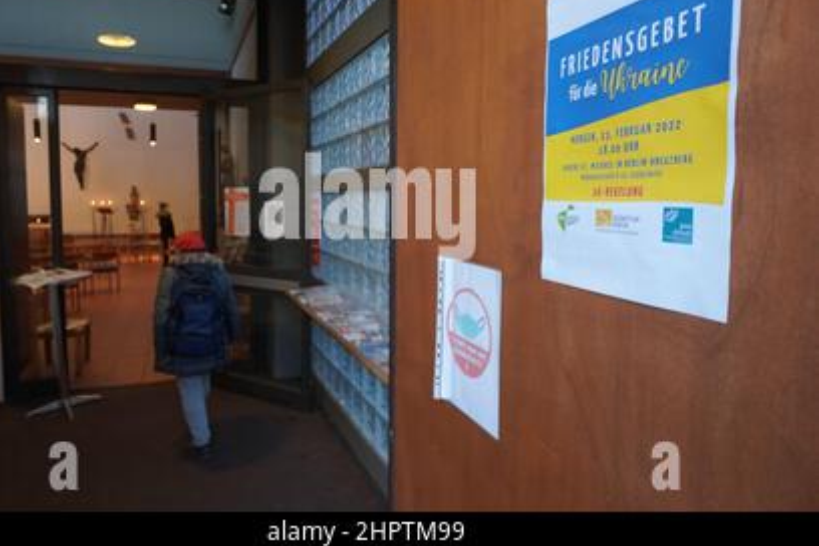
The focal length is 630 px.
[INFO] true width of the backpack: 0.31m
[INFO] estimated 3D distance, the backpack at (x=195, y=314) to the door frame at (x=11, y=221): 1.99m
[INFO] the backpack length estimate: 0.54m
[INFO] depth reading for the door frame at (x=11, y=221): 4.72m
